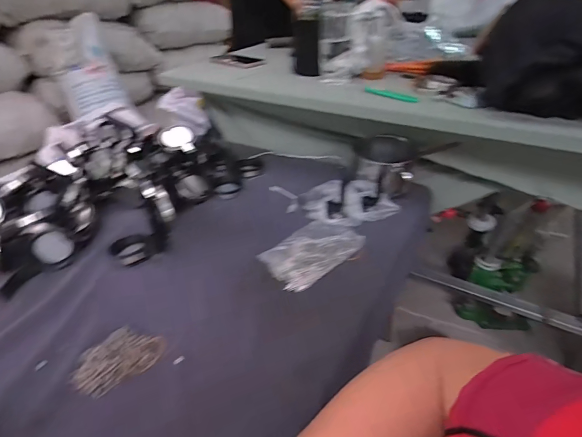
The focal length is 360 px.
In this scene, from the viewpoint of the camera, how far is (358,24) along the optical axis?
0.75m

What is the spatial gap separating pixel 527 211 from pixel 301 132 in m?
0.64

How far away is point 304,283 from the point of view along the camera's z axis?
56.4 cm

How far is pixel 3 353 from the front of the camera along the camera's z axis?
48.0cm

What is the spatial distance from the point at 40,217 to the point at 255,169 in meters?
0.44

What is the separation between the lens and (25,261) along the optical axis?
2.005ft

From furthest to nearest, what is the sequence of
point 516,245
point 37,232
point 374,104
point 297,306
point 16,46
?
point 16,46, point 516,245, point 374,104, point 37,232, point 297,306

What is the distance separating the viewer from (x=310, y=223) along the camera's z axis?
0.68 meters

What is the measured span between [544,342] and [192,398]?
983mm

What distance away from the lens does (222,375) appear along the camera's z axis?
1.487 feet

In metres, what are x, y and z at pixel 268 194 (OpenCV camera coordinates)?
(-0.049, -0.051, 0.763)

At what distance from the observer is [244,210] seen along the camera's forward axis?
717 millimetres

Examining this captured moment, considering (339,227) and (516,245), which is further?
(516,245)

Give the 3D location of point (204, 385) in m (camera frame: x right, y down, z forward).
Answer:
(-0.108, 0.207, 0.442)

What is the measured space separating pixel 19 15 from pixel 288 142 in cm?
209.2

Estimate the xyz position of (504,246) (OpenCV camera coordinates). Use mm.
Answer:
(625, 83, 1043)

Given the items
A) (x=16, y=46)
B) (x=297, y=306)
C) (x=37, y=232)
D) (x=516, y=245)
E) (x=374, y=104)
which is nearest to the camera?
(x=297, y=306)

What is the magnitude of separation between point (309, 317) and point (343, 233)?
0.613ft

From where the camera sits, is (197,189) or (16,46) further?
(16,46)

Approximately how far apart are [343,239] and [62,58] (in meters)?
2.24

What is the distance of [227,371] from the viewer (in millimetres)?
458

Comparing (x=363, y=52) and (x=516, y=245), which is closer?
(x=363, y=52)

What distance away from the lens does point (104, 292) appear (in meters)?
0.58
